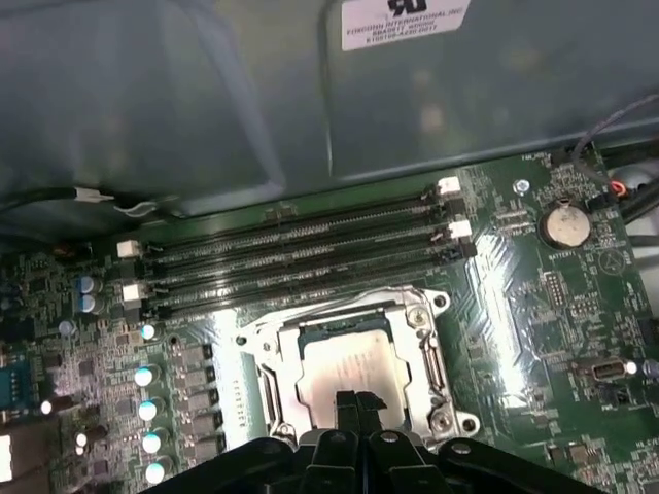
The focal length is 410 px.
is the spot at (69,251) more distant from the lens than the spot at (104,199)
yes
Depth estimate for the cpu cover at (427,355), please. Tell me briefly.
Roughly 0.182 meters.
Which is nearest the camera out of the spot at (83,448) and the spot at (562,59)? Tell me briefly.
The spot at (562,59), it seems.
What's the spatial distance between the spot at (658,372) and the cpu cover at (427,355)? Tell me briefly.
Close to 0.105 meters.
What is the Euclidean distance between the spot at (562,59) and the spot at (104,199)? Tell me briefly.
About 0.172 meters apart.
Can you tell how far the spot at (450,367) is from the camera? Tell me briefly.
It's roughly 0.187 meters from the lens.
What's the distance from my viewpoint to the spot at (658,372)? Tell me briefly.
It's about 0.182 meters away.
